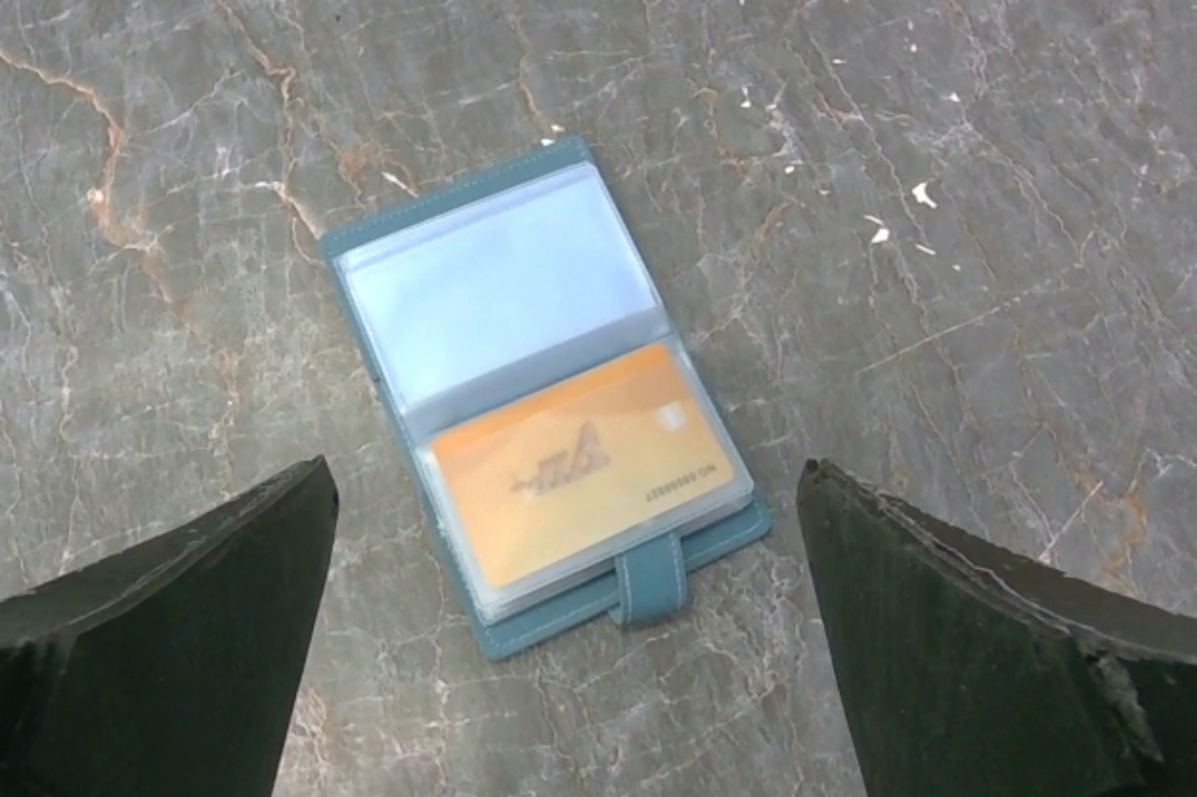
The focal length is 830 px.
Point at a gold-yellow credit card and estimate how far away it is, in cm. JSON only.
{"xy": [580, 461], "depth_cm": 26.6}
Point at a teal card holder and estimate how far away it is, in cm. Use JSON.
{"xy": [444, 379], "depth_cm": 27.3}
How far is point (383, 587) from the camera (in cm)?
26.8
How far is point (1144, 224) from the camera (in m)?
0.315
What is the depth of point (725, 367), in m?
0.293
